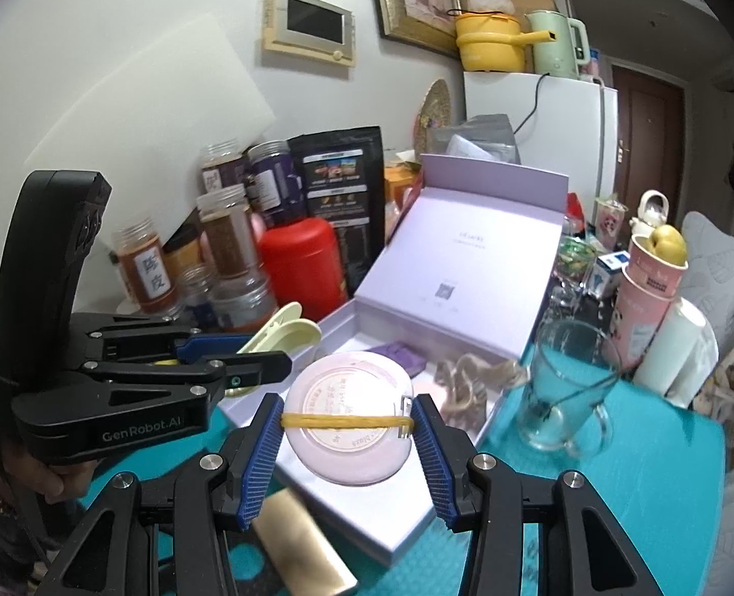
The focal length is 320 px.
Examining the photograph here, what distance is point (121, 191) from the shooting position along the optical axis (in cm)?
29.3

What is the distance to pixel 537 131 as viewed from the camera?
30.00 inches

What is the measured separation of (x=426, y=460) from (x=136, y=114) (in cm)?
47.2

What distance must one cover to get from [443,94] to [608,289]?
1.818ft

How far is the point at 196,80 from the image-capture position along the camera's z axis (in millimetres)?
326

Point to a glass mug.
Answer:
(567, 382)

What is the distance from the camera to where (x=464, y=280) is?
359 mm

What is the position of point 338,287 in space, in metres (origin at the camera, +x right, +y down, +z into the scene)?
(-0.037, -0.014, 0.414)

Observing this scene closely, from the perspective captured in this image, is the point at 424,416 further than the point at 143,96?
No

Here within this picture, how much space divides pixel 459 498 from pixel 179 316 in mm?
393

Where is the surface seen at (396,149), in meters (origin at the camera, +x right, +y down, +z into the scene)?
(0.084, -0.407, 0.795)

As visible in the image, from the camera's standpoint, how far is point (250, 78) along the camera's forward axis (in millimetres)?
397

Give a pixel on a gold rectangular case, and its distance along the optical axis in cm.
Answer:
(304,556), 16.3 cm

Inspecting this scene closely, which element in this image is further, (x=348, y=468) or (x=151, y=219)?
(x=151, y=219)

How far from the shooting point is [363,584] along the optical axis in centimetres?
16.7

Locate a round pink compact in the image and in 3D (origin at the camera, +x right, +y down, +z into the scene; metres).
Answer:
(350, 423), at (-0.006, 0.046, 0.108)

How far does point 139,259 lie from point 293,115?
1.338 feet

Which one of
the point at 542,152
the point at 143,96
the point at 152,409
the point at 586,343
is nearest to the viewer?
the point at 152,409

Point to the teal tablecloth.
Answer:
(636,505)

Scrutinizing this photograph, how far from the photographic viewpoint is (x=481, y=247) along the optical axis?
374mm

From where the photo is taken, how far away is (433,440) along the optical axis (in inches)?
3.49
